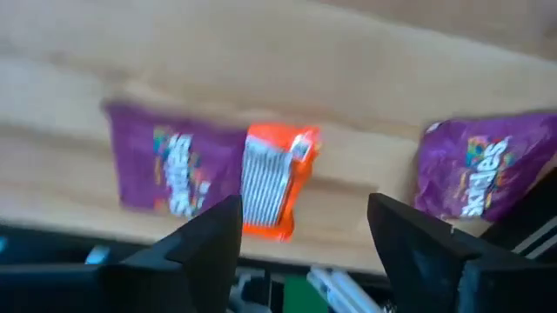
side shift to align with the purple candy packet at (484, 156): right: 9.6 cm
